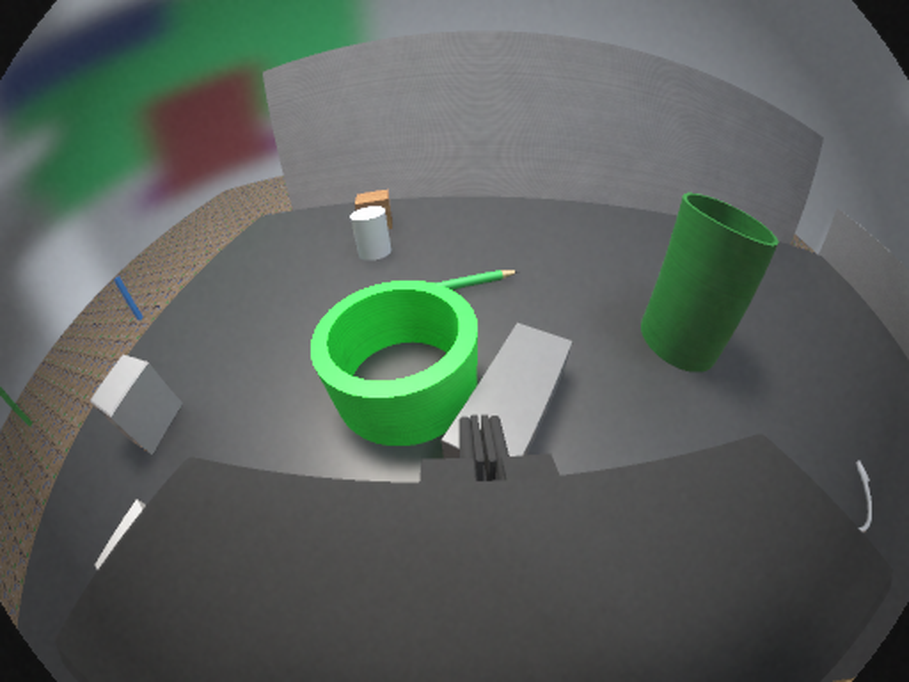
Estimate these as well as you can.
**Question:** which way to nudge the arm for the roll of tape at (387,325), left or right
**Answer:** Left

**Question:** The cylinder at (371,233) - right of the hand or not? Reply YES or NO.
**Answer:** NO

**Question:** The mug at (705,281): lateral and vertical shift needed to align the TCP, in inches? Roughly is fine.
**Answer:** 6 inches right and 2 inches up

